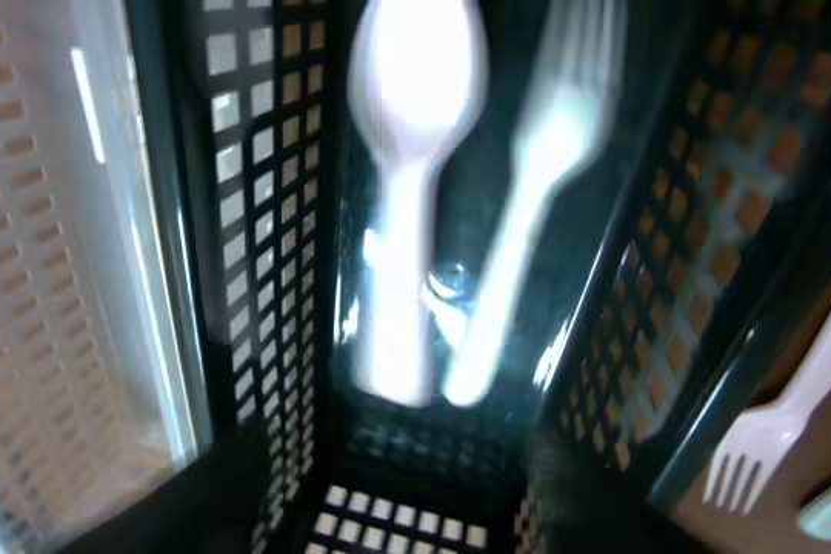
Query: so is the fork near 767,430 more than 0.1 m from the fingertips in a straight line or what?
Result: Yes.
Query: How far should the fork near 767,430 move left/right, up/down and forward/back, in the camera's frame, to reach where the black basket near 756,79 is? Measure in metres. Use signs: + is right and down and forward.
Result: -0.067, -0.103, -0.088
